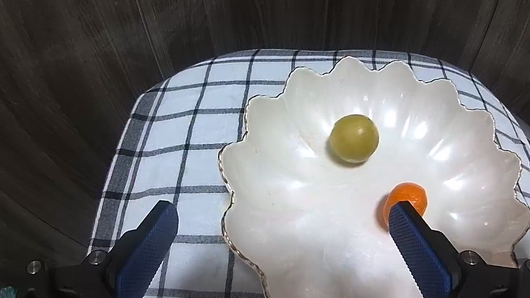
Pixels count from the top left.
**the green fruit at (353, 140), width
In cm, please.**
about 4.7 cm

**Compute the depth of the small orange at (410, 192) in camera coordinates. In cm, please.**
about 19.4 cm

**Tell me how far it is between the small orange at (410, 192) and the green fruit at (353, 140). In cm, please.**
about 7.2 cm

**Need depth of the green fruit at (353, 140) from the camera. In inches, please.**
about 9.4 in

